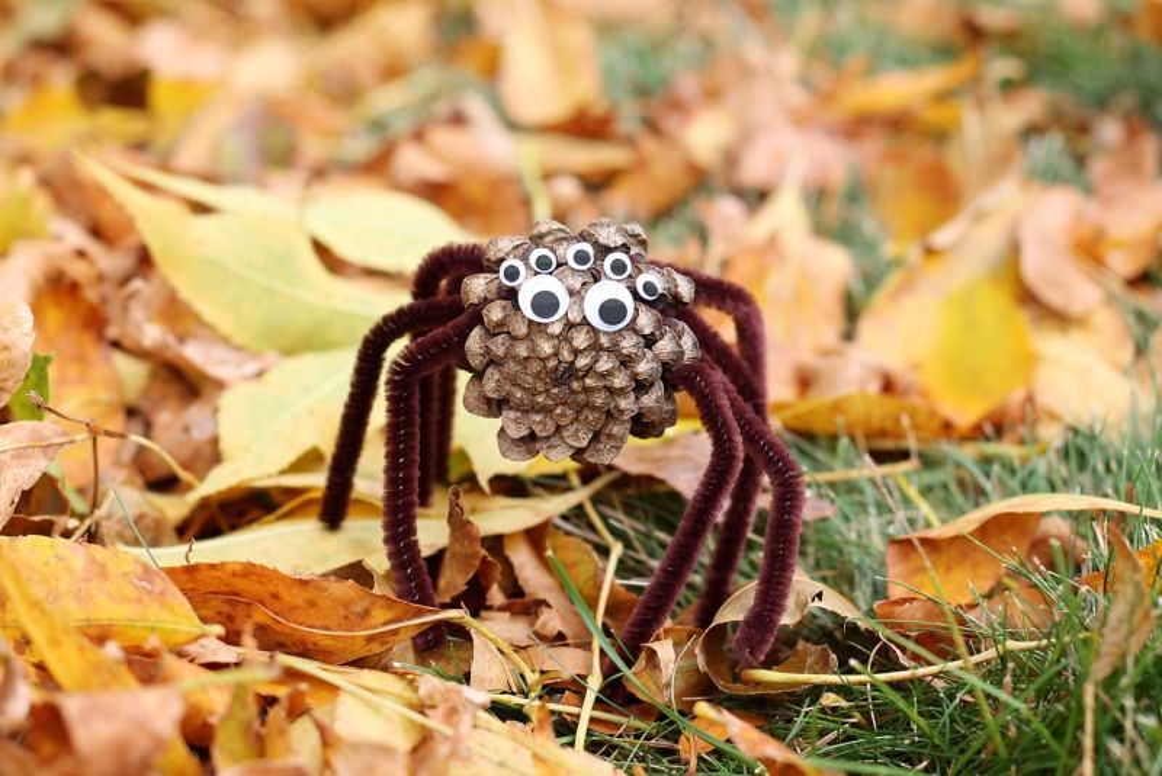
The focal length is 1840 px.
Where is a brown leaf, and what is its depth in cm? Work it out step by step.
Pixel: (299, 609)
Endpoints: (172, 580), (430, 624)
Span in the image = sqrt((430 - 172)^2 + (624 - 580)^2) = 262 px
Real span ≈ 5.9 cm
Distance = focal length * real span / span in the image = 1840 * 5.9 / 262 = 41.4 cm
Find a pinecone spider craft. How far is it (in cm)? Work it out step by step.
Pixel: (578, 403)
Endpoints: (382, 320), (801, 499)
Span in the image = sqrt((801 - 382)^2 + (499 - 320)^2) = 456 px
Real span ≈ 10.1 cm
Distance = focal length * real span / span in the image = 1840 * 10.1 / 456 = 40.8 cm
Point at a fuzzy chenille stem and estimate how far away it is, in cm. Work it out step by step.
Pixel: (410, 461)
Endpoints: (416, 644), (442, 298)
Span in the image = sqrt((442 - 416)^2 + (644 - 298)^2) = 347 px
Real span ≈ 7.8 cm
Distance = focal length * real span / span in the image = 1840 * 7.8 / 347 = 41.4 cm
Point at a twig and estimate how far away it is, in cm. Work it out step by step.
Pixel: (894, 676)
Endpoints: (742, 679), (1050, 641)
Span in the image = sqrt((1050 - 742)^2 + (679 - 641)^2) = 310 px
Real span ≈ 7.1 cm
Distance = focal length * real span / span in the image = 1840 * 7.1 / 310 = 42.1 cm
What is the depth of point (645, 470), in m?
0.492
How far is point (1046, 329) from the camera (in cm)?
59.9
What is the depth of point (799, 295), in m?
0.603
